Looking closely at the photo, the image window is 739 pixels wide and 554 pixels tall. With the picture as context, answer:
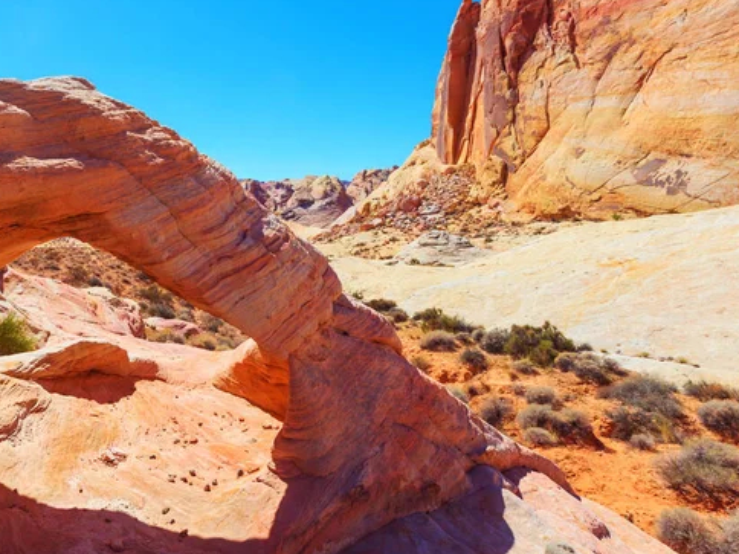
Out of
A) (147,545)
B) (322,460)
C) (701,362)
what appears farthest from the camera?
(701,362)

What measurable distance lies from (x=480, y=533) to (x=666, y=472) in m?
6.66

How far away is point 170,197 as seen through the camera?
4.86 m

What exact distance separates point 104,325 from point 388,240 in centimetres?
3178

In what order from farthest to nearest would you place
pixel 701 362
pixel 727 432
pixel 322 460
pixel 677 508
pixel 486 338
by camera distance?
pixel 486 338, pixel 701 362, pixel 727 432, pixel 677 508, pixel 322 460

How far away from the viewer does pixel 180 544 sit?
5053 mm

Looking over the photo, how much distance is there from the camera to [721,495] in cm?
985

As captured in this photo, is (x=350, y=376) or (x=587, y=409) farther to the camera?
(x=587, y=409)

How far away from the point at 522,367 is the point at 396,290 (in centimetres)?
1117

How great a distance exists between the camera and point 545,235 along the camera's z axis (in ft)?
103

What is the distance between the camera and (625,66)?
35481 mm

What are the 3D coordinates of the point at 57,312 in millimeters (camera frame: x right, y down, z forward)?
(-8828, 991, 12650)

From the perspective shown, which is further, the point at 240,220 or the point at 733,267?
the point at 733,267

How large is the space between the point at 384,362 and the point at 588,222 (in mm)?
31400

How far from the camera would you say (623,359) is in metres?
16.2

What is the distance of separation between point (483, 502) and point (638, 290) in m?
16.1

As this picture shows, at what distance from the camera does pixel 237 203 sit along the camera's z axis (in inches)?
223

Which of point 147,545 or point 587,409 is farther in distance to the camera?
point 587,409

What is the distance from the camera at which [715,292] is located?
17896 millimetres

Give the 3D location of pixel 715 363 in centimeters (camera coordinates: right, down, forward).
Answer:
(1064, 269, 1531)

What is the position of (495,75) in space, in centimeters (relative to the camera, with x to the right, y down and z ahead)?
(1216, -1968, 4656)

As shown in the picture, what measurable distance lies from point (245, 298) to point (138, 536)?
2.84 metres

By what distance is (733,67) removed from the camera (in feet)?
95.9
